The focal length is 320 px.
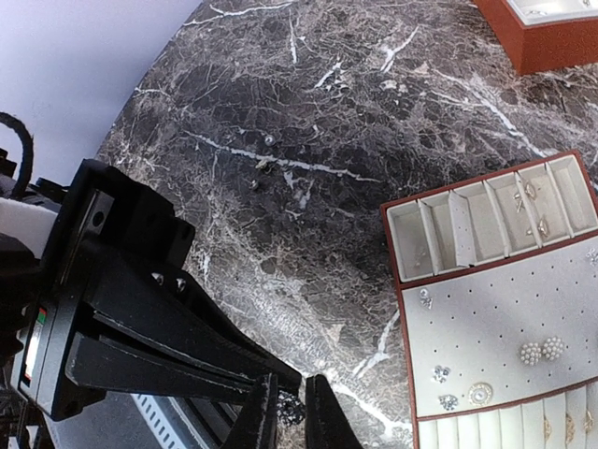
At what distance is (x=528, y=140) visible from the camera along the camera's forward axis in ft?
0.641

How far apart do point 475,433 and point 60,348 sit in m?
0.224

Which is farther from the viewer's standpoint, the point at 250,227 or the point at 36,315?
the point at 250,227

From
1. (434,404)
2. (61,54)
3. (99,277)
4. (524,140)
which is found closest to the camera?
(99,277)

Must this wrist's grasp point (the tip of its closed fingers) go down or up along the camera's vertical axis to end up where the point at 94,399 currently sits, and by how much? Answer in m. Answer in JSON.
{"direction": "down", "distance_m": 0.022}

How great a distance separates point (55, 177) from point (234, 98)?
48.0 cm

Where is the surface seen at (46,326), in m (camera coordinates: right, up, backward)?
(-0.086, -0.036, -0.086)

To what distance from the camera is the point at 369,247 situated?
243mm

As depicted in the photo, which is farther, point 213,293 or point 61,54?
point 61,54

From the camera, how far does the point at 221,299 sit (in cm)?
30.2

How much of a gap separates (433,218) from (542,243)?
80mm

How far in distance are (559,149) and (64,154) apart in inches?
30.84

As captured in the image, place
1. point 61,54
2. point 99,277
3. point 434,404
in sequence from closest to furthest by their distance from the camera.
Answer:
point 99,277 < point 434,404 < point 61,54

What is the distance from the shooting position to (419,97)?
0.826 feet

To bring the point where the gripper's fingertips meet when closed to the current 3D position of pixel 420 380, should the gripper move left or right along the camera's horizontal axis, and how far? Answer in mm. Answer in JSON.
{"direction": "right", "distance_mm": 83}

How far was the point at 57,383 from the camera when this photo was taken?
81 millimetres

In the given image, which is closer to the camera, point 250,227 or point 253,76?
point 250,227

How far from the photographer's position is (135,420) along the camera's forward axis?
0.320 metres

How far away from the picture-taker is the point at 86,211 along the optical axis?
0.331ft

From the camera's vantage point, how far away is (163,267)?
0.130m

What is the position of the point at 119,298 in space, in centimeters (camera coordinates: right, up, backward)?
(-5.4, -2.3, -9.0)

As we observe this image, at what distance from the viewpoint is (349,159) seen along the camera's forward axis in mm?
272

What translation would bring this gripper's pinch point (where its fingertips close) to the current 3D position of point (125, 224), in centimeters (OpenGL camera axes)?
(-6.6, 5.2, -2.2)

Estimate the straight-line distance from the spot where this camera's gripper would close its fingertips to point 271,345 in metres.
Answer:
0.178

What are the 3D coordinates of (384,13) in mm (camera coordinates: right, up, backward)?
(105, 236, -293)

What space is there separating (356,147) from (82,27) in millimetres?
572

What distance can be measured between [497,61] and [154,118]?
47.4cm
